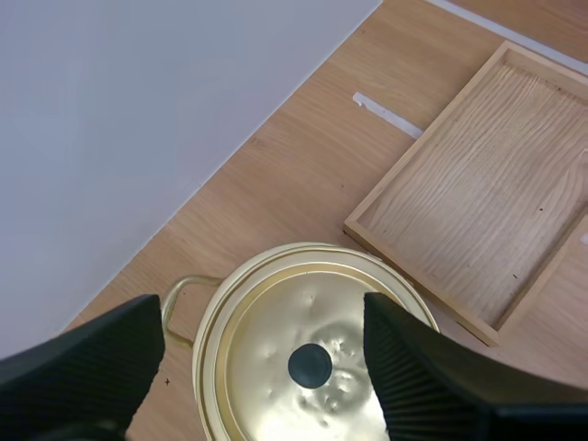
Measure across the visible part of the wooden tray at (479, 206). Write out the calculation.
True size ≈ 15.4 cm
Opposite edges: (431, 126), (568, 236)
Size in the image = sqrt((568 - 431)^2 + (236 - 126)^2) = 176 px
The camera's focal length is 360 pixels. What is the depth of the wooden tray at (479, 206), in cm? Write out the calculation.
Distance = focal length * true size / size in the image = 360 * 15.4 / 176 = 31.5 cm
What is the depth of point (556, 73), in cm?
34.7
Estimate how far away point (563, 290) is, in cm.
30.4
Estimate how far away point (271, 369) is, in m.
0.244
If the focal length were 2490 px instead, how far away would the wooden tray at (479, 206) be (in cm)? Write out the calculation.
Distance = focal length * true size / size in the image = 2490 * 15.4 / 176 = 217.9 cm
